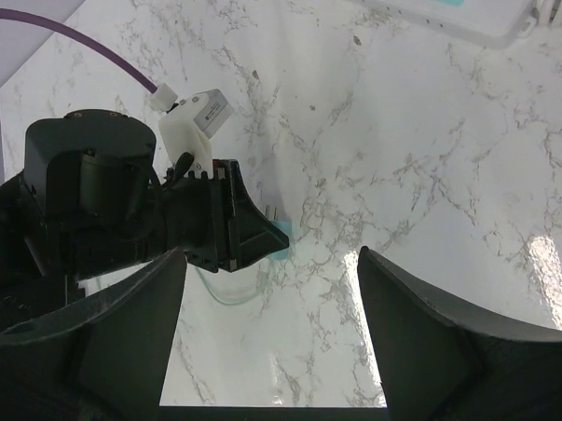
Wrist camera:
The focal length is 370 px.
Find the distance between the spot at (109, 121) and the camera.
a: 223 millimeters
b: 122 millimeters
a
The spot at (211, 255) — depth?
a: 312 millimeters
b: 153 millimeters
a
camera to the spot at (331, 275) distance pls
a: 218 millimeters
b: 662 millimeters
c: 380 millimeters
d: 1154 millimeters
c
